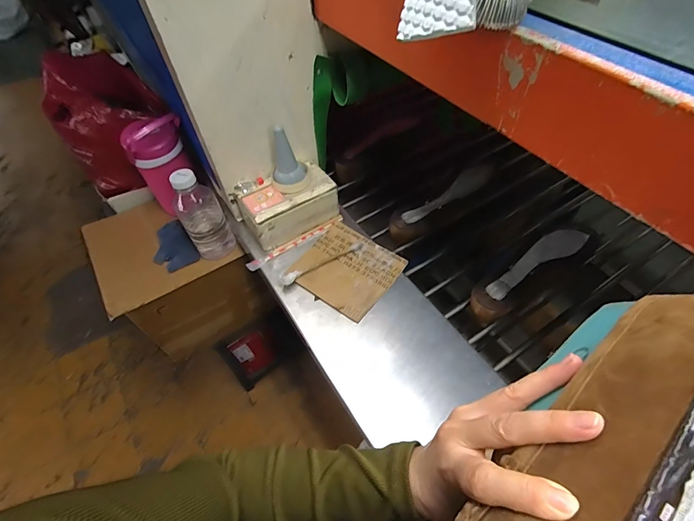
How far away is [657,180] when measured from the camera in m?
0.31

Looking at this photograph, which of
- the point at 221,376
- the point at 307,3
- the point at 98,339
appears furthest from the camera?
the point at 98,339

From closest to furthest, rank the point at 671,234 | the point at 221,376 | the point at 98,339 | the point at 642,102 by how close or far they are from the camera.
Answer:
the point at 642,102 → the point at 671,234 → the point at 221,376 → the point at 98,339

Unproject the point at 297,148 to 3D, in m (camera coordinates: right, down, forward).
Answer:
(-0.112, -0.252, 0.837)

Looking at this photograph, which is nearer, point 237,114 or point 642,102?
point 642,102

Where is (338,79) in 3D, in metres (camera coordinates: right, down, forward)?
(-0.018, -0.363, 0.750)

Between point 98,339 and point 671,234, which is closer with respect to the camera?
point 671,234

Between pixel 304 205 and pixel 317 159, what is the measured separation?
0.15 meters

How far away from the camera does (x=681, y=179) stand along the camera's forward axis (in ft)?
0.96

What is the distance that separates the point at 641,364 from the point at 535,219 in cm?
100.8

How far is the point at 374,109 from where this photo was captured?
97.7cm

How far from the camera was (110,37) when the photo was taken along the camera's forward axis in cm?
173.0

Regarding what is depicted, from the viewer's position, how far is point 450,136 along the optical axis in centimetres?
111.8

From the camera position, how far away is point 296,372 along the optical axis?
148.0 cm

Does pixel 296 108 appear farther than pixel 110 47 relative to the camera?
No

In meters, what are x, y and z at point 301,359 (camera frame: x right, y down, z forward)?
(-0.183, 0.393, 1.486)

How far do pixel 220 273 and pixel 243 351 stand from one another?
0.45 meters

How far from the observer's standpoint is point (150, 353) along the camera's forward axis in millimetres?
1600

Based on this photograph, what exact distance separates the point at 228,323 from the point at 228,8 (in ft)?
2.64

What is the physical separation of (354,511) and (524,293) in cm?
57.4

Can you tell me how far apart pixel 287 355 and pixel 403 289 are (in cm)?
85.6

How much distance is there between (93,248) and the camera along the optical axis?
97.5 cm

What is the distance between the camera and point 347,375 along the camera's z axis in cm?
64.3
